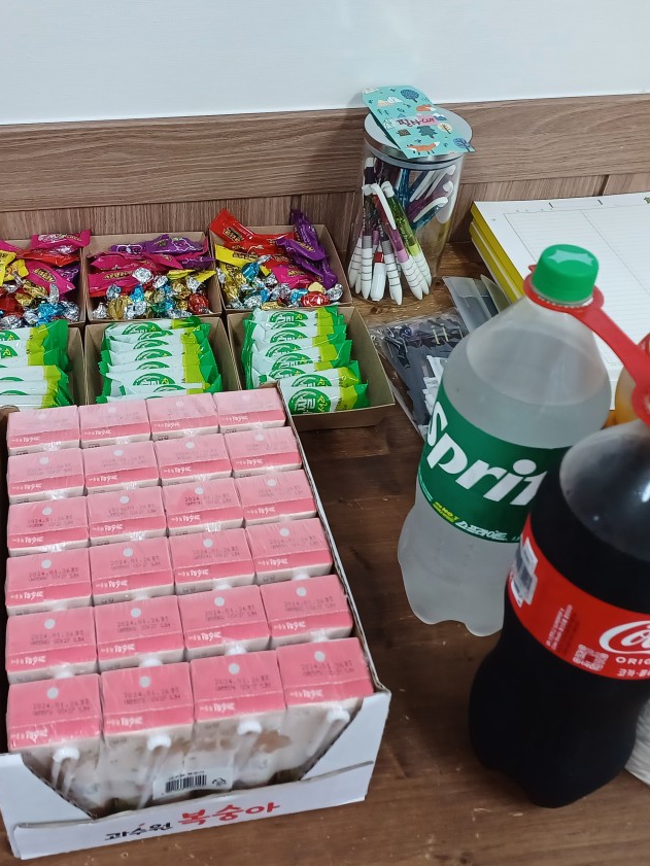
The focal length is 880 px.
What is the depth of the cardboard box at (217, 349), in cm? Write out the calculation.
Edges: (84, 365), (233, 352)
Actual size ≈ 13.5 cm
Size in pixels = sqrt((233 - 84)^2 + (365 - 352)^2) = 150 px
Distance from the camera = focal length * actual size / size in pixels = 880 * 13.5 / 150 = 79.2 cm
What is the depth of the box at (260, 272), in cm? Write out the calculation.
Edges: (216, 276), (331, 268)
Actual size ≈ 12.1 cm
Size in pixels = sqrt((331 - 216)^2 + (276 - 268)^2) = 115 px
Distance from the camera = focal length * actual size / size in pixels = 880 * 12.1 / 115 = 92.6 cm
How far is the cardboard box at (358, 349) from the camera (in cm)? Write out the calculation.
Edges: (238, 365), (383, 365)
Actual size ≈ 13.4 cm
Size in pixels = 383 - 238 = 145 px
Distance from the camera = focal length * actual size / size in pixels = 880 * 13.4 / 145 = 81.3 cm
